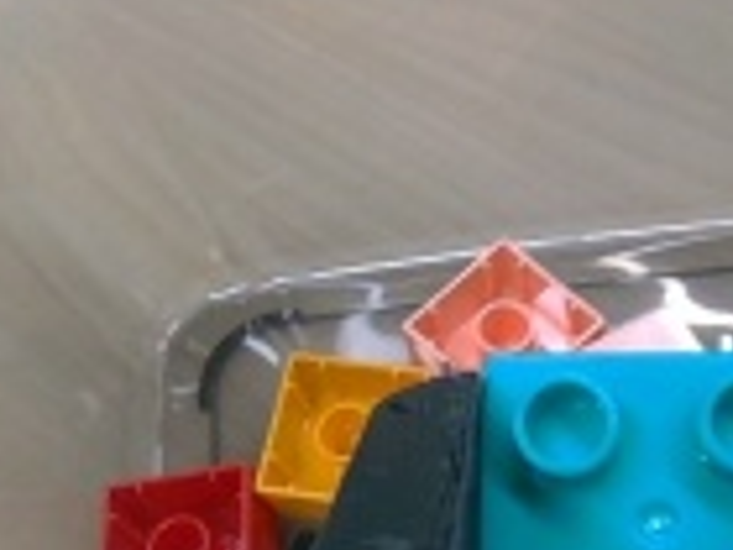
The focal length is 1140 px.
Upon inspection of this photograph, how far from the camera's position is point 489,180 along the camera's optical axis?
0.30 metres

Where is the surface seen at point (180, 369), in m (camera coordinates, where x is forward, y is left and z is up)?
(0.287, 0.044, -0.024)

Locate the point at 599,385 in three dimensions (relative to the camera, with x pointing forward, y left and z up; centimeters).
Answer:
(9.6, -2.0, -0.9)

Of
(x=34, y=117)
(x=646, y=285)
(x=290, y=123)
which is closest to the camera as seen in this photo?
(x=34, y=117)

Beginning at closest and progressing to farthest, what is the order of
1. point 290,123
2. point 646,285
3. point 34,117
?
point 34,117
point 646,285
point 290,123

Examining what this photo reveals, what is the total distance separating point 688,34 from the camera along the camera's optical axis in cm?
27.4

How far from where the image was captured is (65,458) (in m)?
0.27

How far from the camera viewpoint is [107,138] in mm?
269

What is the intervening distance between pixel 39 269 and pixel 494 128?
0.391ft

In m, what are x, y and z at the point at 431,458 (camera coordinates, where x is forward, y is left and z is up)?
(0.085, -0.005, -0.014)

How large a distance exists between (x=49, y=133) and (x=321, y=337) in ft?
0.25

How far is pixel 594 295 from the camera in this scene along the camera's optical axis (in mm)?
276

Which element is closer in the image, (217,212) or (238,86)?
(238,86)

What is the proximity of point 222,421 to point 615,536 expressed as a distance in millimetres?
193

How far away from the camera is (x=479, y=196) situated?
0.30 m

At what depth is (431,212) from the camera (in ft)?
0.97

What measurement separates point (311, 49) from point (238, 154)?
3.7 cm

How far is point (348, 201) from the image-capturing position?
302 mm

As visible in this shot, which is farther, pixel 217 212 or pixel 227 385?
pixel 217 212

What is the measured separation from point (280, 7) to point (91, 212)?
6.5cm

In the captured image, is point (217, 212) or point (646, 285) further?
point (217, 212)

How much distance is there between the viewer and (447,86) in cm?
30.1

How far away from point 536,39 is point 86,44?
0.10m
